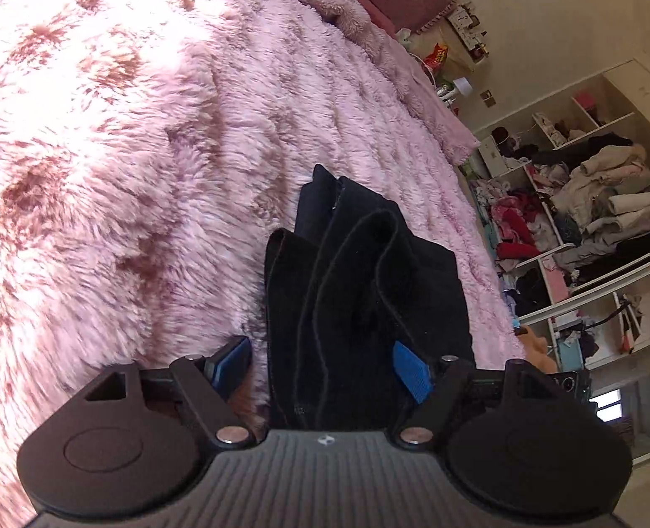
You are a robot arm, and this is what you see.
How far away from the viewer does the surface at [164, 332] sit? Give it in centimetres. roughly 9.7 centimetres
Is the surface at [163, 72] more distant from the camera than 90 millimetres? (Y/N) Y
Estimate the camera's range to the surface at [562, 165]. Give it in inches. roughly 69.8 inches
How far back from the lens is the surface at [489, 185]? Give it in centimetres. roughly 214.0 centimetres
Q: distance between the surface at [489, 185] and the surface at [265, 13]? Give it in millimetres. roughly 2320 millimetres
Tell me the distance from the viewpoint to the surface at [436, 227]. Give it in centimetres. roughly 37.3 centimetres
